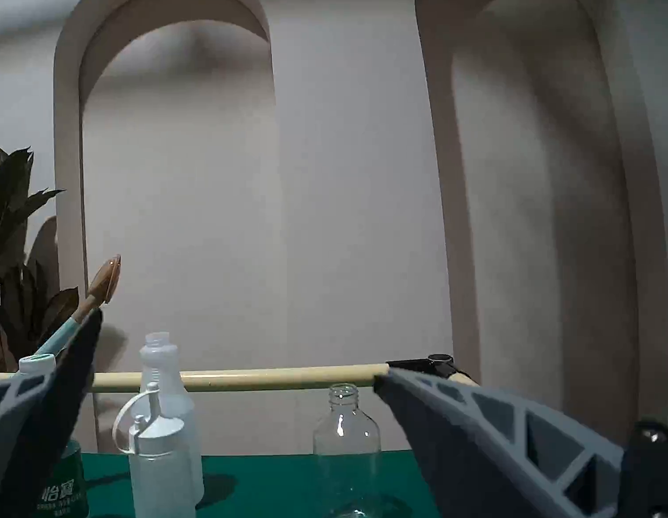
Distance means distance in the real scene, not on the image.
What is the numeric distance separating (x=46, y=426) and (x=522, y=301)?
5.680 ft

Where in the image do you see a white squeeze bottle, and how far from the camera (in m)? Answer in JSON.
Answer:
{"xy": [165, 493], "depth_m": 0.320}

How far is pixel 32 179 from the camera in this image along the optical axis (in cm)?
132.1

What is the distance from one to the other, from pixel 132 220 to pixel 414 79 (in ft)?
3.693

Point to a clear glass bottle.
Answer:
(349, 462)

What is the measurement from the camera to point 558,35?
168.0cm

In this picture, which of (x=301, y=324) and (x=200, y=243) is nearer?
(x=301, y=324)

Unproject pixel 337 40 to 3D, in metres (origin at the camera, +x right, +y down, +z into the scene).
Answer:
(0.032, -0.729, 1.423)

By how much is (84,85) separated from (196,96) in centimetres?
48.3

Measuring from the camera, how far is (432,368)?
536mm

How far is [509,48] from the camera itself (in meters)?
1.663

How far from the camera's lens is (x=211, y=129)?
1.568m

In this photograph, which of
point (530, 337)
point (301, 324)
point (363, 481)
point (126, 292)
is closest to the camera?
point (363, 481)

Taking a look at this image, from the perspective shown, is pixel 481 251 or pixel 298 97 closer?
pixel 298 97

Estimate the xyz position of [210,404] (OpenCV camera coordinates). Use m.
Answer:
(-0.424, 0.527, 1.490)

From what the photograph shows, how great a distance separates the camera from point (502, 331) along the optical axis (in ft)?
5.348

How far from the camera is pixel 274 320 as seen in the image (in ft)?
5.135

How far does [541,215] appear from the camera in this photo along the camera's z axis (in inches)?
65.04

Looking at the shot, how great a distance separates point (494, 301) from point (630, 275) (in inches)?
21.89
